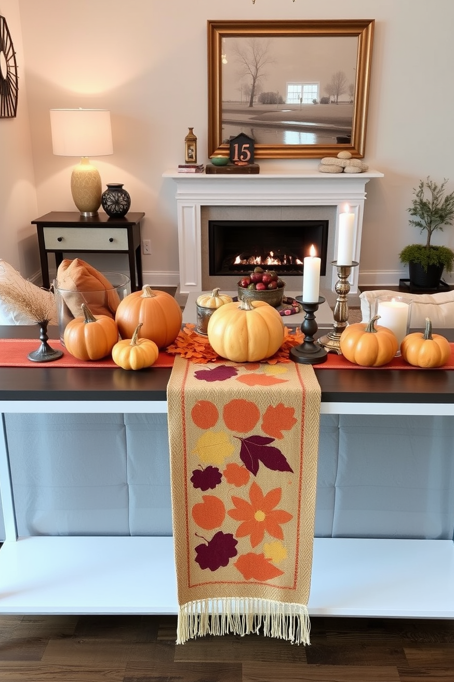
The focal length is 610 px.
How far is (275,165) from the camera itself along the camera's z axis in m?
5.02

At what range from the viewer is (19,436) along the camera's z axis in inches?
70.4

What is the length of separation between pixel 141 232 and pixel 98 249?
586 millimetres

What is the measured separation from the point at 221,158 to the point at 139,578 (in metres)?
3.68

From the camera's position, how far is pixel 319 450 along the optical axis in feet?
5.78

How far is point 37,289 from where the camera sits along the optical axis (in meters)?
2.10

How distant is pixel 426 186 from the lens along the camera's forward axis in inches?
198

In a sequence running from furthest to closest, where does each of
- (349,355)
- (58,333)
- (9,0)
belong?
(9,0) → (58,333) → (349,355)

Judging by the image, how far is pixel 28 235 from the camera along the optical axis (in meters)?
5.01

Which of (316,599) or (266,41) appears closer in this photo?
(316,599)

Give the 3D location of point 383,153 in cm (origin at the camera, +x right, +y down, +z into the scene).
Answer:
(126, -151, 495)

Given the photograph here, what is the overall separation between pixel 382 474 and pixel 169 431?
2.32 feet

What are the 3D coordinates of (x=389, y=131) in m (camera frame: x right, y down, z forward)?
(1.29, -1.66, 4.90)

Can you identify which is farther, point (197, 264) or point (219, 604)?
point (197, 264)

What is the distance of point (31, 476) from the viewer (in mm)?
1829

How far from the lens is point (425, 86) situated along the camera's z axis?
478 cm

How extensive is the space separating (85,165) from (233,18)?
1578 millimetres

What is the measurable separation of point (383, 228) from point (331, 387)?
3994 millimetres

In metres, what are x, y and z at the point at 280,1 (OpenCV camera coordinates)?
(0.40, -2.55, 4.63)

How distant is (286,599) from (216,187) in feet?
12.2

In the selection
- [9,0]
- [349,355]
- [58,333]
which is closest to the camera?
[349,355]

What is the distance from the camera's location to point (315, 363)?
1.58 m

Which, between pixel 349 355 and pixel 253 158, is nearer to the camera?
pixel 349 355
